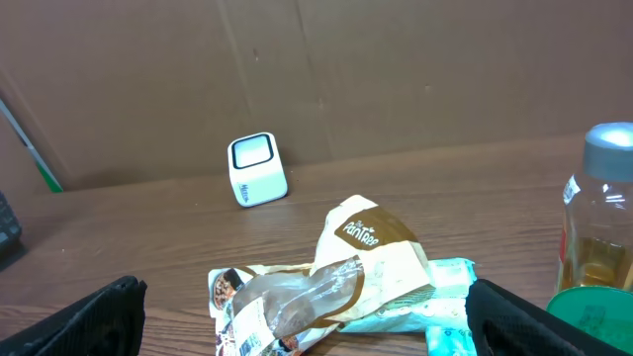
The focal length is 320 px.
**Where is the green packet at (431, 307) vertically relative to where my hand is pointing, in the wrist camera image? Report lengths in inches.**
down by 5.4 inches

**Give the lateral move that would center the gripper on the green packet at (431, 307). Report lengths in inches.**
right by 3.8 inches

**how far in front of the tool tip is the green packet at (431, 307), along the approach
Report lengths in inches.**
4.9 inches

